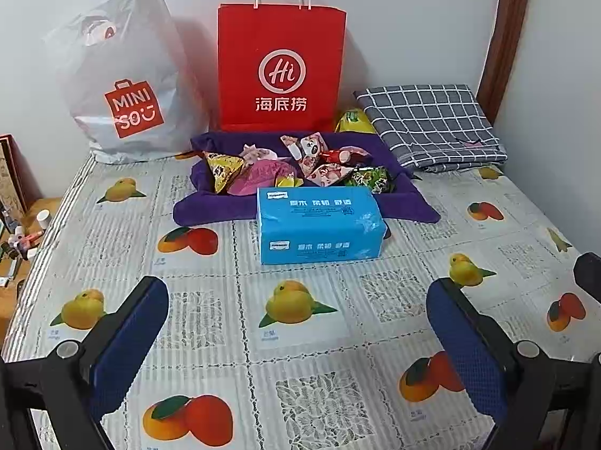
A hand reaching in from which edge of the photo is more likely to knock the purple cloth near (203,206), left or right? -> left
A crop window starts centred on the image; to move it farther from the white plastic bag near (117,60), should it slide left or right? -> right
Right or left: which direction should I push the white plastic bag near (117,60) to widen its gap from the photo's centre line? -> left
